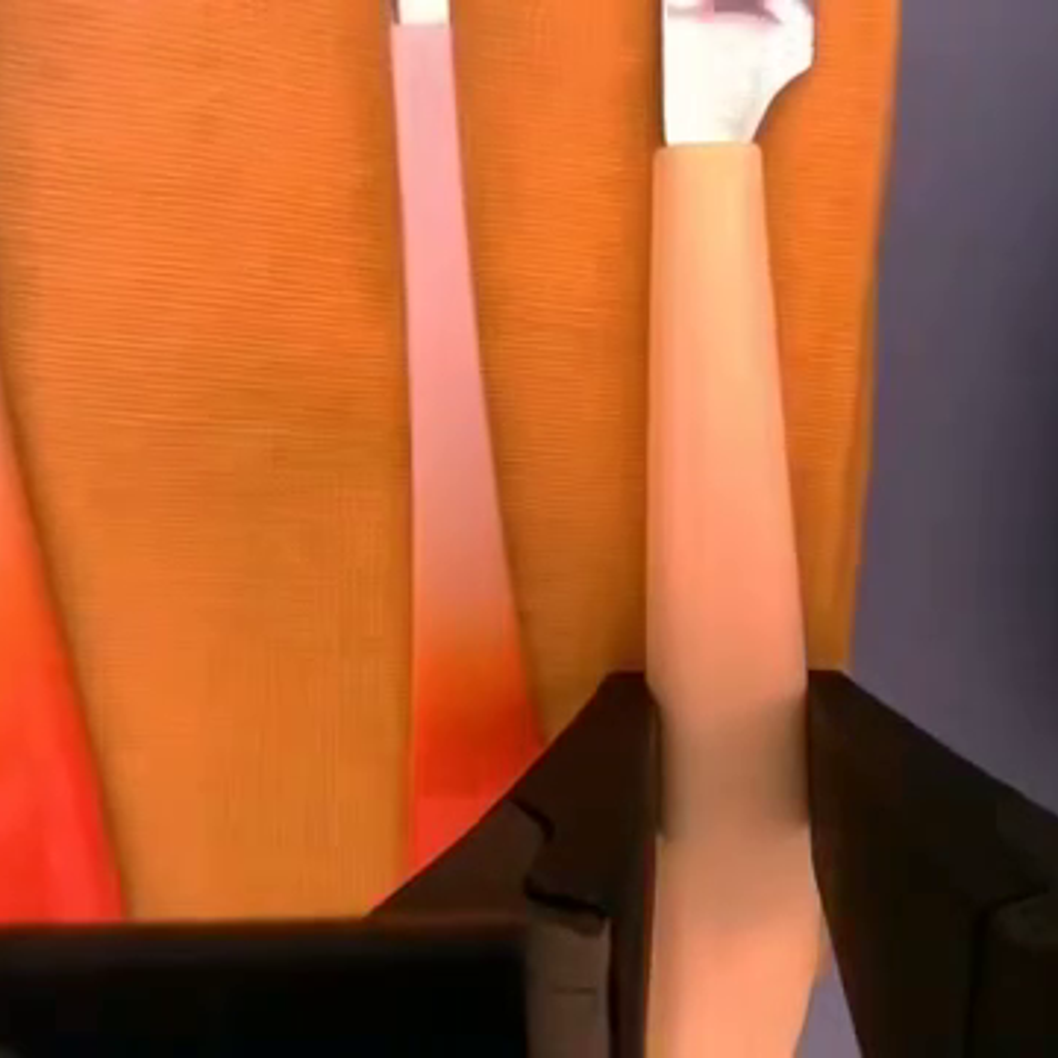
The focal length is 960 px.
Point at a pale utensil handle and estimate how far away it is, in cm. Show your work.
Location: (724, 442)
Edge pixels: (648, 601), (800, 601)
Size in the image = 800 - 648 = 152 px
Real size ≈ 1.6 cm
Depth = focal length · real size / size in the image = 960 · 1.6 / 152 = 10.1 cm
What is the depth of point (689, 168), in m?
0.094
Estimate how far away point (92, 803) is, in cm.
10.3
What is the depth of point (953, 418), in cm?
11.8
